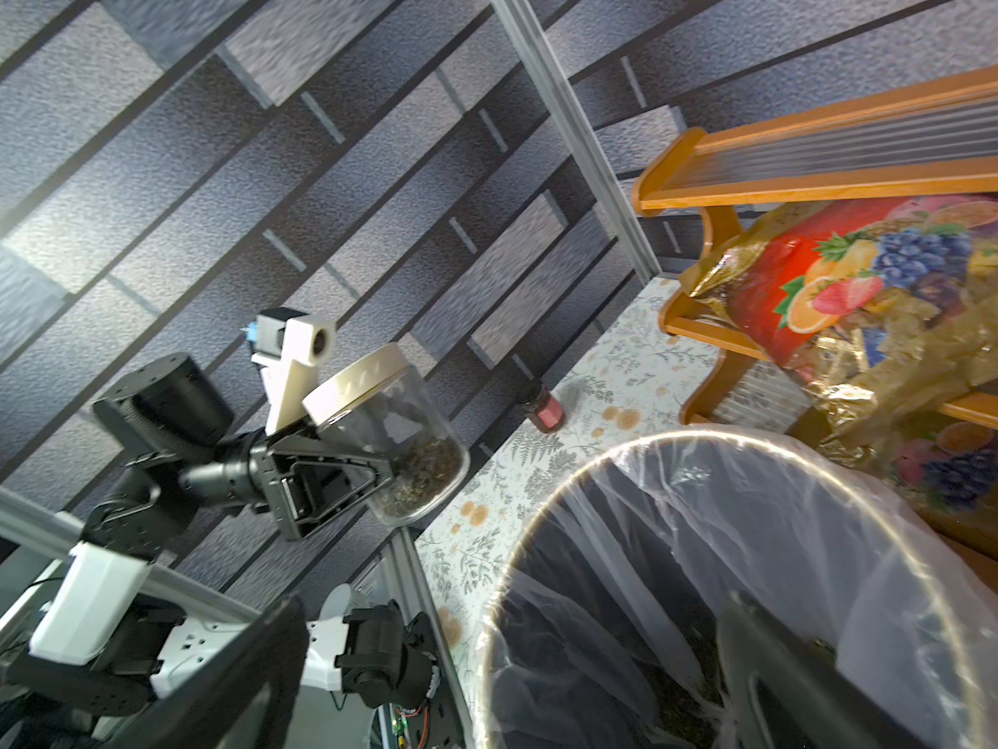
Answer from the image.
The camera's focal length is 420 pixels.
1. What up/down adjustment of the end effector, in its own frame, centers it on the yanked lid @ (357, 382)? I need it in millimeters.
Go 48 mm down.
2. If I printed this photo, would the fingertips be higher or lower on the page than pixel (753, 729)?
The fingertips are higher in the photo.
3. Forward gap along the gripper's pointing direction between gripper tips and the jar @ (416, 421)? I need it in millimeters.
About 211 mm, forward only.
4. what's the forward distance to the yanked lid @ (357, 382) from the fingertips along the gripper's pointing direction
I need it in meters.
Close to 0.203 m.
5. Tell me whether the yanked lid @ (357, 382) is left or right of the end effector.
Should be left.
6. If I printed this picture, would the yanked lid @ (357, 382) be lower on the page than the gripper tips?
No.
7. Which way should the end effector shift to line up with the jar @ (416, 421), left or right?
Going by the photo, left.
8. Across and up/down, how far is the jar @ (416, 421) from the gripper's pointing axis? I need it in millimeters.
Shift 73 mm left and 84 mm down.
